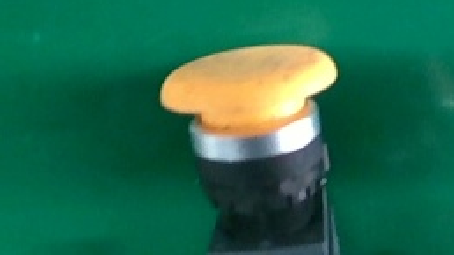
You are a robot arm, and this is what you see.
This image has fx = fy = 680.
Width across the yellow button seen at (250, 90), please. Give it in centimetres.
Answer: Roughly 3.6 cm
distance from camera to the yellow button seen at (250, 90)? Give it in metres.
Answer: Roughly 0.147 m
